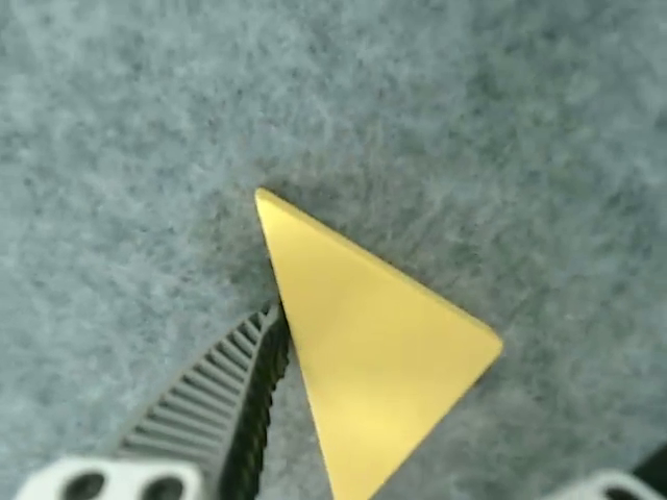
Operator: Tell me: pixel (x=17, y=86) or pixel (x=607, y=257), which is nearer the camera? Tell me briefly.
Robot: Between pixel (x=607, y=257) and pixel (x=17, y=86), the nearer to the camera turns out to be pixel (x=17, y=86).
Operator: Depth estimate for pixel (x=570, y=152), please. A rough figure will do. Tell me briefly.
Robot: Looking through the camera, pixel (x=570, y=152) is about 11 cm away.
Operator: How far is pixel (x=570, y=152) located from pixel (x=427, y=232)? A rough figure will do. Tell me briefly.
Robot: Between pixel (x=570, y=152) and pixel (x=427, y=232), the distance is 4 cm.
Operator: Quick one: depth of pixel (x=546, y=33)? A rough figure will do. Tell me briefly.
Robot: From the lens, pixel (x=546, y=33) is about 10 cm away.
